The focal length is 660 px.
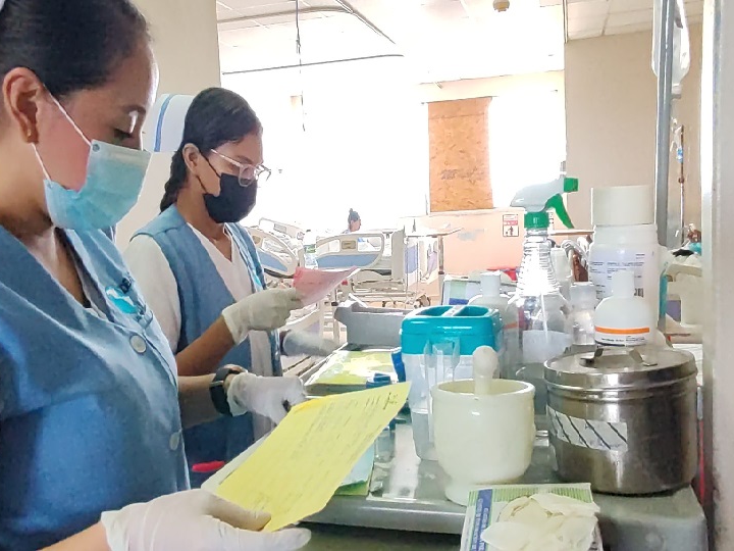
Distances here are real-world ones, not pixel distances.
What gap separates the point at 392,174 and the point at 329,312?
11.5ft

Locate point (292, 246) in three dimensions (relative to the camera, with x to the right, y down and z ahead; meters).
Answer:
(-0.51, -0.20, 4.48)

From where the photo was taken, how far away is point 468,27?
199 inches

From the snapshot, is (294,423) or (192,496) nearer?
(192,496)

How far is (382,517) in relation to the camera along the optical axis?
0.68m

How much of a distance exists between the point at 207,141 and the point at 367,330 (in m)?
0.58

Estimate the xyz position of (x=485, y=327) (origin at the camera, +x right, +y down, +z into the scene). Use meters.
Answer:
(0.14, 0.06, 0.79)

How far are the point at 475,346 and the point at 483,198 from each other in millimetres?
6649

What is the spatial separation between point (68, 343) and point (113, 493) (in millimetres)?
170

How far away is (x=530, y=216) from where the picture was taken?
99 cm

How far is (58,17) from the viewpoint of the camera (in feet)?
2.46

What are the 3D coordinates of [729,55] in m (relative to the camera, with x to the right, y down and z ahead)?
(0.35, -0.21, 0.63)

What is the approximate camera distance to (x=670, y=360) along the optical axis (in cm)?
65

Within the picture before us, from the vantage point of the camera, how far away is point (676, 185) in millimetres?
4416

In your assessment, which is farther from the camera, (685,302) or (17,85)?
(685,302)

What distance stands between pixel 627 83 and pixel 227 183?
176 inches

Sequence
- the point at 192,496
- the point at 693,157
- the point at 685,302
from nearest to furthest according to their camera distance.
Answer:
the point at 192,496, the point at 685,302, the point at 693,157

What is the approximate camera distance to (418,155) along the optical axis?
7443 mm

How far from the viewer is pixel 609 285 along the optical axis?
90 centimetres

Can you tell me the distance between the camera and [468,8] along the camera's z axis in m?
4.57

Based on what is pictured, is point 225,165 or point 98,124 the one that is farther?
point 225,165

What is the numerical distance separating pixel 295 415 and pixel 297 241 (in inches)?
164

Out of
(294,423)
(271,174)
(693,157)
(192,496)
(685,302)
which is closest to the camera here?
(192,496)
